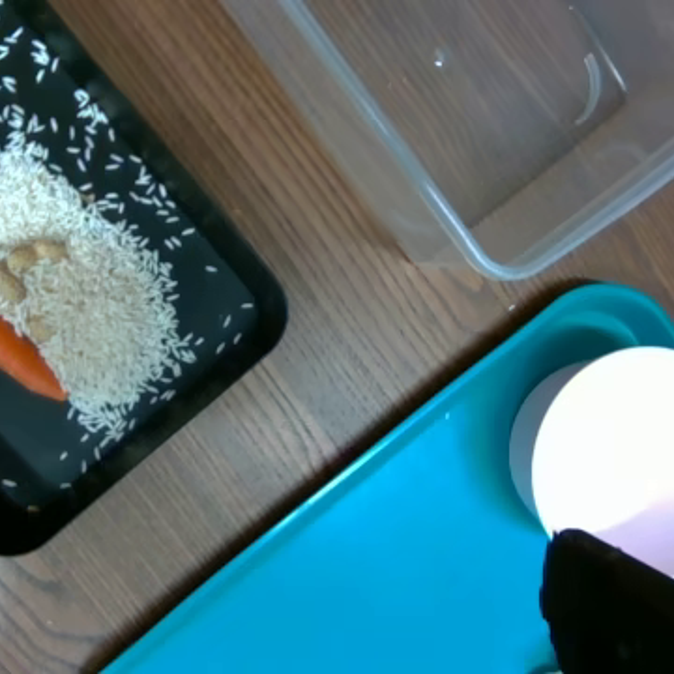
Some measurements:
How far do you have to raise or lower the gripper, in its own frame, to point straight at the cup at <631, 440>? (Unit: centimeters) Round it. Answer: down by 12
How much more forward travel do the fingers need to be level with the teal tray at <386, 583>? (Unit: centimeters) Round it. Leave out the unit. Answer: 17
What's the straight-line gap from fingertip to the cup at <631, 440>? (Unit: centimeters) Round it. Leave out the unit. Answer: 32
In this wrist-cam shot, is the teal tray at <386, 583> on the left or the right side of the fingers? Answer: right
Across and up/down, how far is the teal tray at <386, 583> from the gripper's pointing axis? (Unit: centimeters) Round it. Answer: right by 7; down by 20
